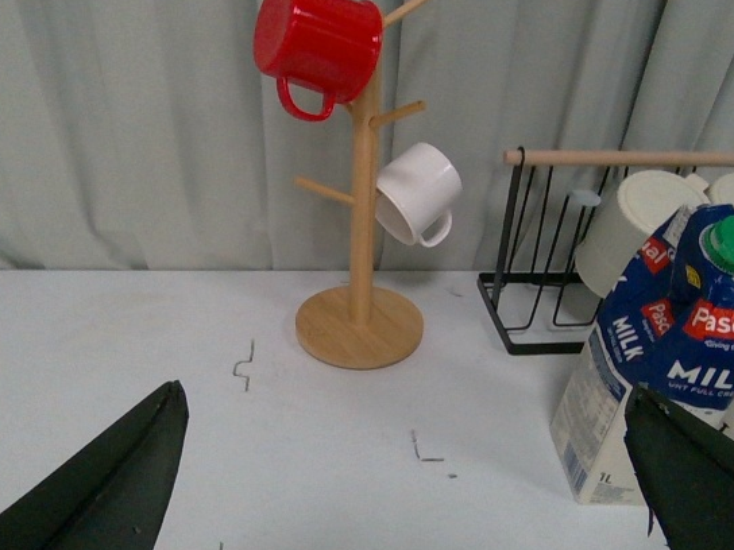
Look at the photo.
- please estimate depth for the point at 10,47
- The depth is 447mm.
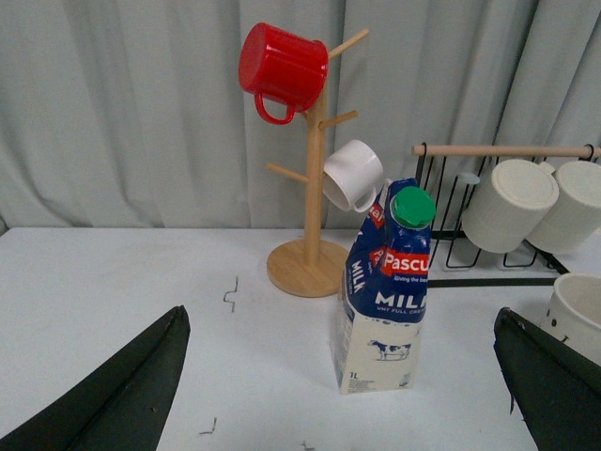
- please estimate depth for the point at 469,41
- The depth is 466mm.
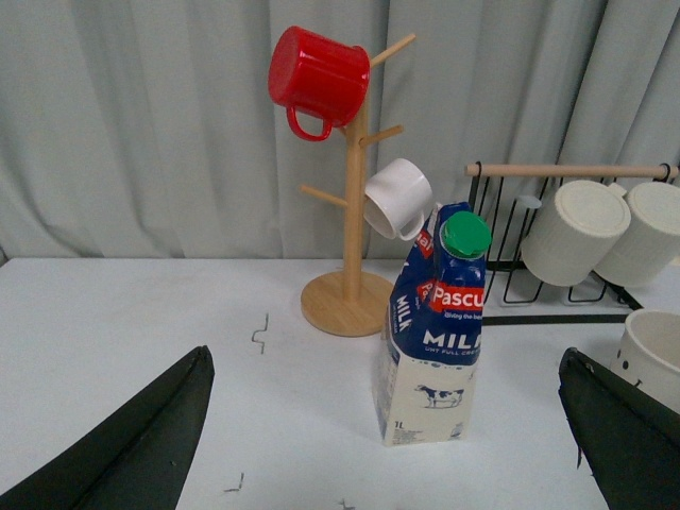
- please estimate depth for the point at 607,449
- The depth is 84mm.
